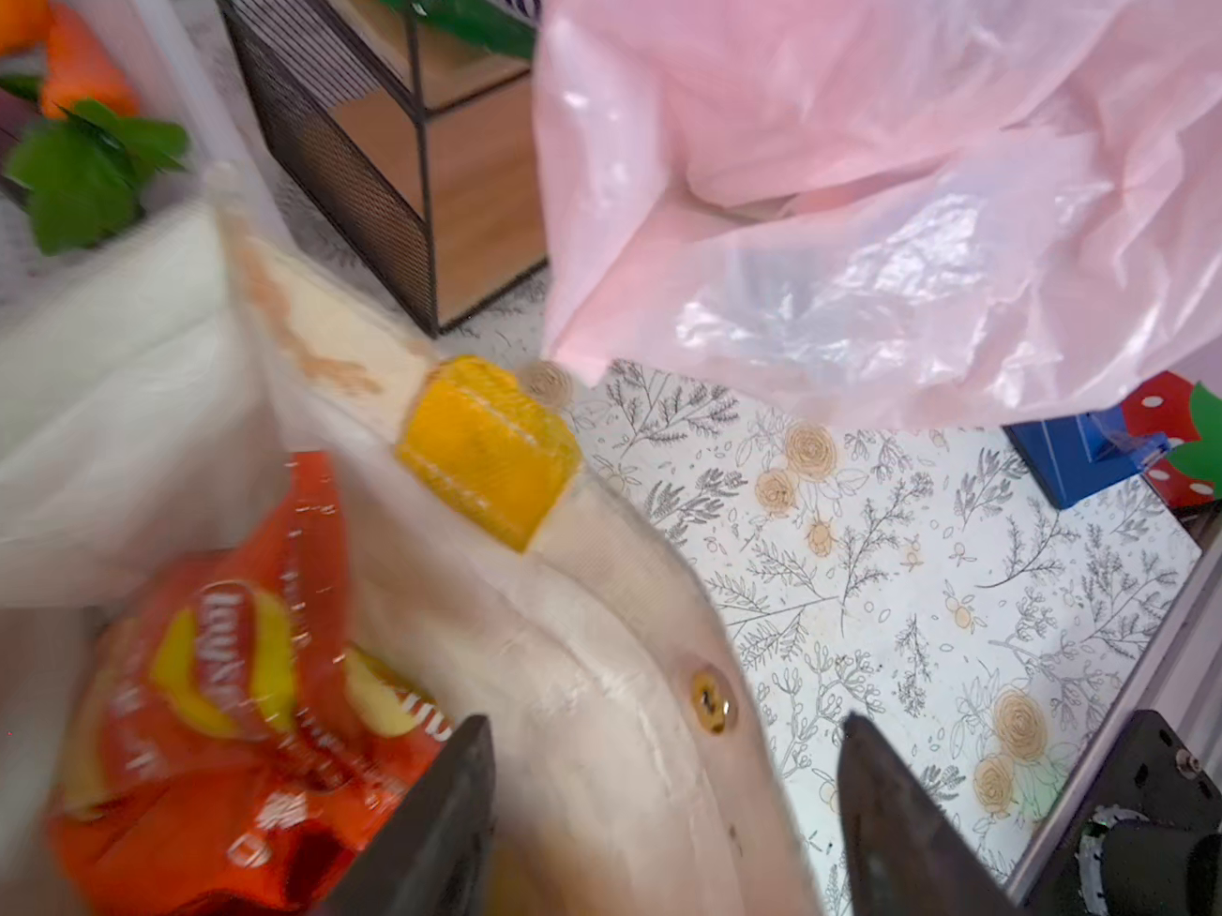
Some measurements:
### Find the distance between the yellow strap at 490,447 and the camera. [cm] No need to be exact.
About 15 centimetres.

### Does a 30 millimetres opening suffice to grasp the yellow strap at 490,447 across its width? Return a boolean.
false

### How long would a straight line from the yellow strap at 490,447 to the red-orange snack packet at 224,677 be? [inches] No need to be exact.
The distance is about 3 inches.

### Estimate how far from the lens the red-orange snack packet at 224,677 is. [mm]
Depth: 147 millimetres.

